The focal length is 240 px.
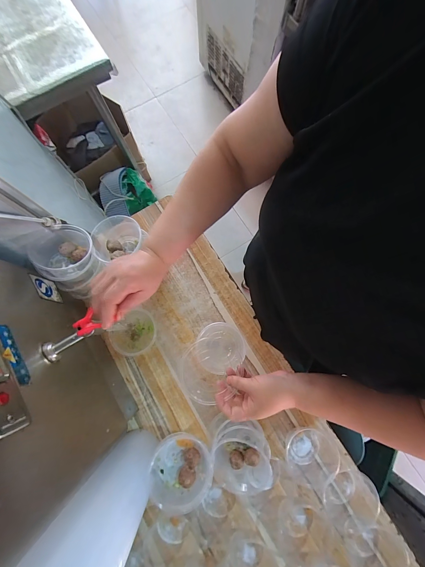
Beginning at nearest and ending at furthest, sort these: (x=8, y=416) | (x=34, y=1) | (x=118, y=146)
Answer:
1. (x=8, y=416)
2. (x=34, y=1)
3. (x=118, y=146)

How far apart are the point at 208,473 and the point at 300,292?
1.219 ft

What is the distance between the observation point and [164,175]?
1.540m

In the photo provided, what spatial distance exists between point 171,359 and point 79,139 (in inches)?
57.94

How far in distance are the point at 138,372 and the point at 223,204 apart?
44.6 centimetres

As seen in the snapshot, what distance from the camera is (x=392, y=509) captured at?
76.7 centimetres

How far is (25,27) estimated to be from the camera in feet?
2.428

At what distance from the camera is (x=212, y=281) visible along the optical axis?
62.5cm

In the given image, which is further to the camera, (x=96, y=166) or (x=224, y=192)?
(x=96, y=166)

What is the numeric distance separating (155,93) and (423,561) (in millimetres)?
2719

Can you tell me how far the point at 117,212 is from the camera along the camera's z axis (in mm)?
1144

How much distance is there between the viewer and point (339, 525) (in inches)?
20.57

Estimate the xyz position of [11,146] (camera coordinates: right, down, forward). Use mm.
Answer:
(-627, -428, 753)

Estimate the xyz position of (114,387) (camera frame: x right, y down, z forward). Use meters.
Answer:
(-0.211, 0.226, 0.521)

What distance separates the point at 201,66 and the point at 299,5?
5.105 feet

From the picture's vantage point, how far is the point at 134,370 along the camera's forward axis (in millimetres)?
590

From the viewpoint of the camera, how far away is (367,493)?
0.528m

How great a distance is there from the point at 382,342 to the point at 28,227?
2.037 ft

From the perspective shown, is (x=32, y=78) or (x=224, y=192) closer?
(x=224, y=192)

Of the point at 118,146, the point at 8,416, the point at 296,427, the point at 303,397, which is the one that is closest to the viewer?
the point at 8,416

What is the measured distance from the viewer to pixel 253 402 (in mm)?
388

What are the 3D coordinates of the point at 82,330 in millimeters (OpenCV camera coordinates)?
(-188, 69, 349)

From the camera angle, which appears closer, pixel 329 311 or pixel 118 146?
pixel 329 311
